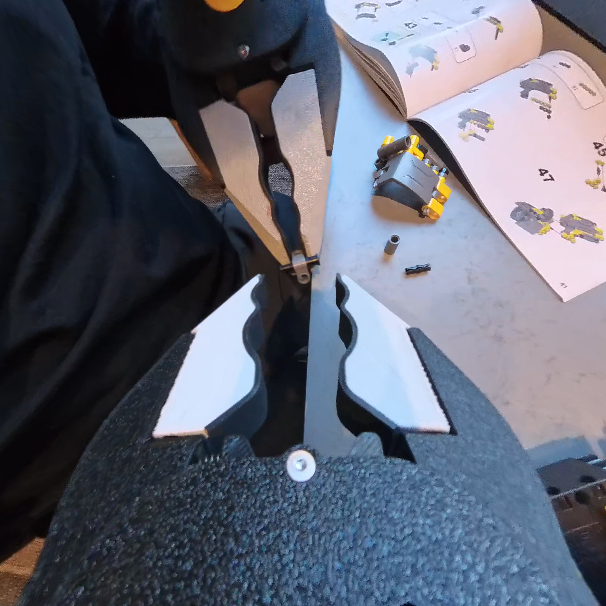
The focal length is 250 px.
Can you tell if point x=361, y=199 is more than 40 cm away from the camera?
No
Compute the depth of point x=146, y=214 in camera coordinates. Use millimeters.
182
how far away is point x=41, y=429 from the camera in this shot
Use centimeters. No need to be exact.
15
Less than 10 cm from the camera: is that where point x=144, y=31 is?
No
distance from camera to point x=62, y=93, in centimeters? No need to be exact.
15
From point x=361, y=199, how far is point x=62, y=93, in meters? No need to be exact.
0.20
